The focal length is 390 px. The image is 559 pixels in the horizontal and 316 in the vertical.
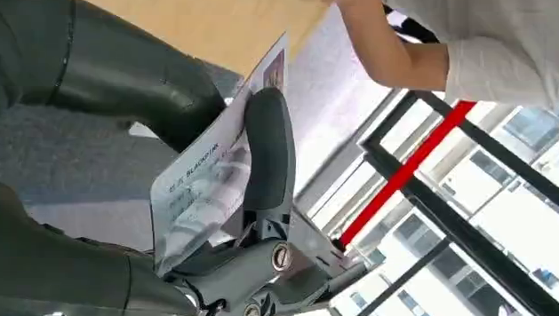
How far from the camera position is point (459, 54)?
74.7cm

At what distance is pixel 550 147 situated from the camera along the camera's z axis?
3039mm

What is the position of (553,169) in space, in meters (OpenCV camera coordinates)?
(2.050, 0.095, 3.012)

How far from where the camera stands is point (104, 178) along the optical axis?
1669mm

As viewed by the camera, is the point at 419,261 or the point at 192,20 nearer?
the point at 192,20

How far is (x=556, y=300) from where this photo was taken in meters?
2.809

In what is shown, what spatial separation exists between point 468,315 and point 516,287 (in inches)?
21.31

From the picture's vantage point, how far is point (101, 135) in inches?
58.61

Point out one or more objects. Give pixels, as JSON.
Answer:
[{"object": "white printed card", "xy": [208, 179]}]

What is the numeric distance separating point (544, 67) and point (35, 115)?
138.7 centimetres

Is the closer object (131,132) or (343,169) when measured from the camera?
(131,132)

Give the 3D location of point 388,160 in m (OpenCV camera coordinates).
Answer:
(0.993, 0.025, 3.597)

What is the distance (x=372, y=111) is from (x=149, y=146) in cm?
216.2

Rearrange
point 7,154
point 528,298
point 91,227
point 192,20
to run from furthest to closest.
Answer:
1. point 528,298
2. point 91,227
3. point 7,154
4. point 192,20

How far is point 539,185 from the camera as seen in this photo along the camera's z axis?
2.953m

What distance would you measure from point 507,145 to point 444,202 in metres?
0.658

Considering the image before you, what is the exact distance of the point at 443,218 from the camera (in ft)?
10.597

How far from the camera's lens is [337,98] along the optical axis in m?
2.710
